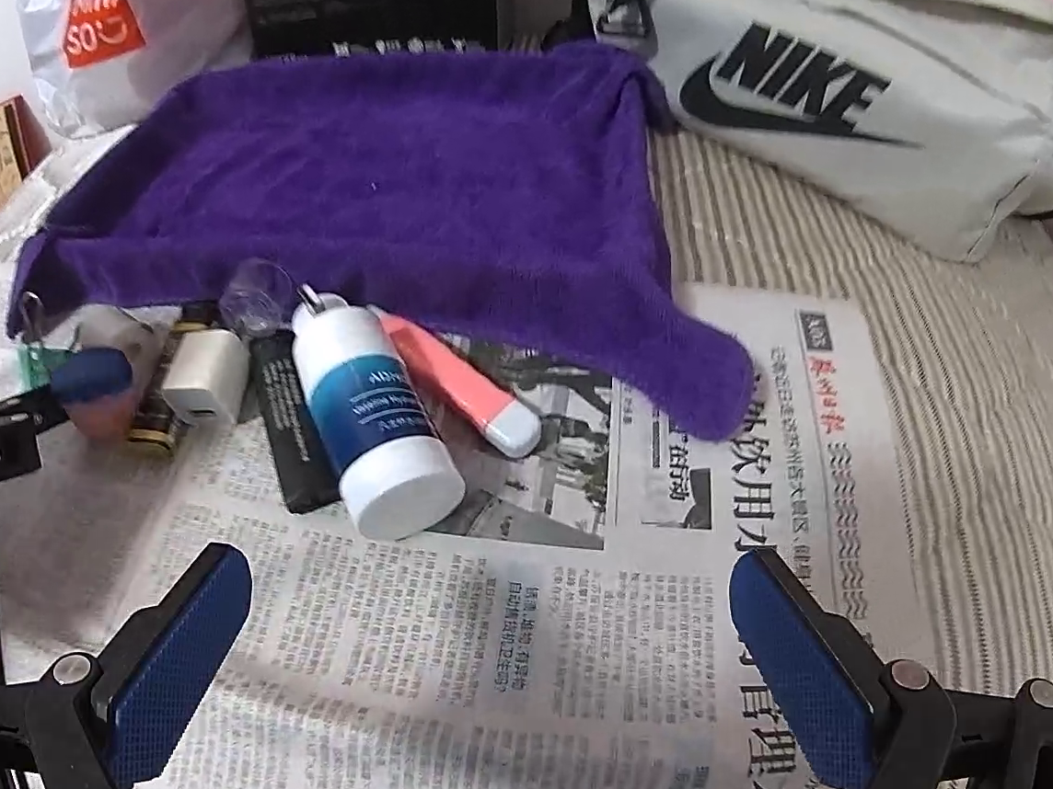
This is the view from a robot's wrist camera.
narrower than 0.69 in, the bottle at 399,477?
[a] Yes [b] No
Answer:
[b]
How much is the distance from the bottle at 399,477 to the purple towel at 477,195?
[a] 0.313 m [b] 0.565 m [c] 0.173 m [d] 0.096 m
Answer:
[c]
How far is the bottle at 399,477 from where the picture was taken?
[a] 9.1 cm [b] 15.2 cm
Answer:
[b]
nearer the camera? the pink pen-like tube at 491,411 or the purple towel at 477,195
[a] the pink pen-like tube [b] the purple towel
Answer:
[a]
